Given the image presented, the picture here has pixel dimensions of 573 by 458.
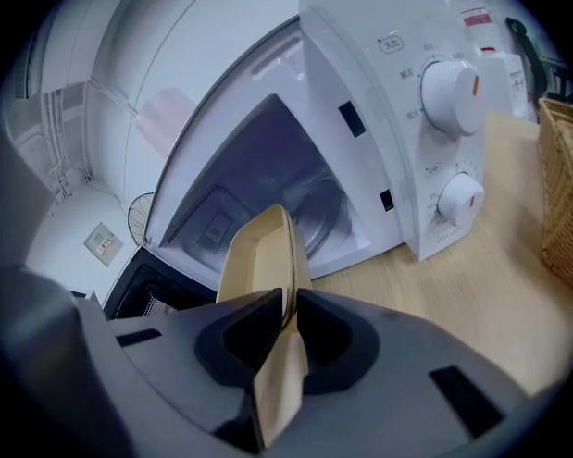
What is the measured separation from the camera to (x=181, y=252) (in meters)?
0.246

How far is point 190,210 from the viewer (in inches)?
12.27

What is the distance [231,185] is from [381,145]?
43.0 cm

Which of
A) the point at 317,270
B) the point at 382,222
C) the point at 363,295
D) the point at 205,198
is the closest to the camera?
the point at 382,222

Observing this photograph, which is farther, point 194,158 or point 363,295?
point 363,295

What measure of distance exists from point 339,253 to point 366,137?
0.492 ft

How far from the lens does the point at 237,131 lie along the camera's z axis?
3.57 inches

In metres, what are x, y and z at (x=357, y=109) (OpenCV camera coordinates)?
(0.049, -0.082, 0.072)

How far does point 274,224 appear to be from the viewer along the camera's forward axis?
0.224m

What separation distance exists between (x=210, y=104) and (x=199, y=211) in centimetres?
32.7

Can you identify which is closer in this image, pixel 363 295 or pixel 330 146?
pixel 330 146

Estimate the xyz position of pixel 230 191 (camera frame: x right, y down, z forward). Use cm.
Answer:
(-18.8, -12.3, 43.9)

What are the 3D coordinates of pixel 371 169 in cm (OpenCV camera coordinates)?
(7.2, -5.0, 10.3)

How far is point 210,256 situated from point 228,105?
326 millimetres

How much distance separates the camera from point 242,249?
0.767 feet

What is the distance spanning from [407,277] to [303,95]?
0.753 feet

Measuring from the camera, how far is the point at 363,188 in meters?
0.116

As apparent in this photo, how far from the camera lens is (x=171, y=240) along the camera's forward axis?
0.771ft

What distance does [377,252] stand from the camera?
0.177 meters

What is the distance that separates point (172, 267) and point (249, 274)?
165 mm

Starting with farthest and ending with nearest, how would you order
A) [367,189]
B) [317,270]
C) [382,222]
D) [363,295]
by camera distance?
[317,270], [363,295], [382,222], [367,189]

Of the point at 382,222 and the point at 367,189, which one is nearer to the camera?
the point at 367,189

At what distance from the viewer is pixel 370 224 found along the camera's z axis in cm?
14.4
